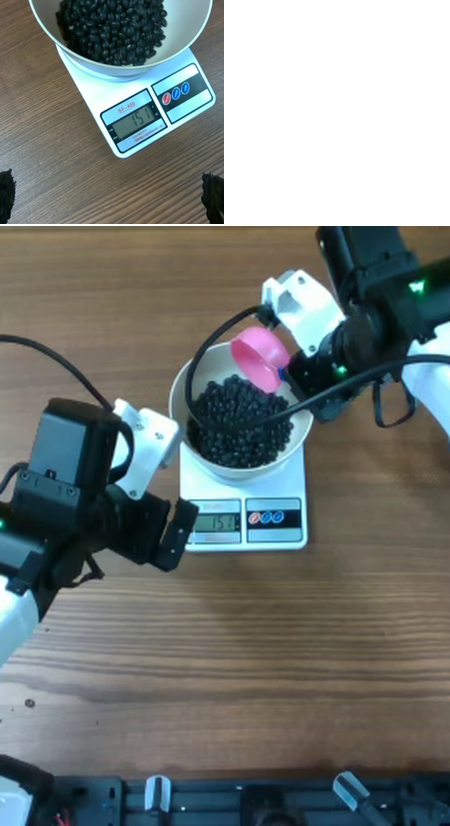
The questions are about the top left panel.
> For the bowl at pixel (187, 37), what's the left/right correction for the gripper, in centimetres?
right by 7.1 centimetres
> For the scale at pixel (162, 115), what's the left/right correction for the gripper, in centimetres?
right by 6.1 centimetres
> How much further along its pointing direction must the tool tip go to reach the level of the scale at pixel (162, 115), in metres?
approx. 0.153 metres
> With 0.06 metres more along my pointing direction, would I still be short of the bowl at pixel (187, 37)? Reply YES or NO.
YES
